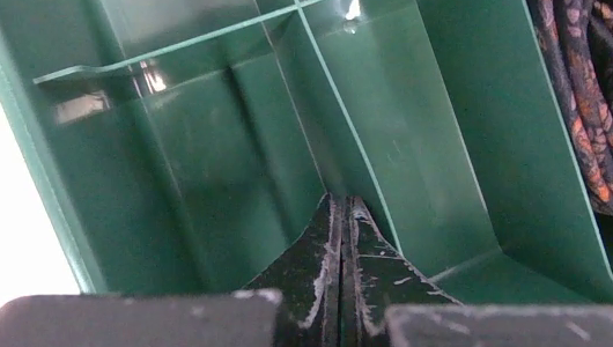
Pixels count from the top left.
What's the camera depth reading for point (367, 147), in centimetres? Reply in plain English. Answer: From where the picture was taken, point (367, 147) is about 18.8 cm away.
What distance separates point (526, 147) from the camera, in centimetres? Reply in plain English. Answer: Looking through the camera, point (526, 147) is about 15.5 cm away.
How far do you reckon point (367, 147) is from point (531, 224), in centimetres? Reply in plain English. Answer: Point (531, 224) lies at a distance from point (367, 147) of about 6.5 cm.
how much further back is point (427, 191) compared to point (183, 261)
Answer in centimetres. Reply in plain English. Answer: The camera's distance to point (427, 191) is greater than its distance to point (183, 261) by 2.6 cm.
What's the z-distance of point (95, 95) from the camera, in centimetres? Reply in plain English. Answer: Point (95, 95) has a depth from the camera of 14.3 cm.
How far is point (531, 224) from where the picture was taken, in centimetres? Reply in plain English. Answer: In this image, the depth of point (531, 224) is roughly 17.0 cm.
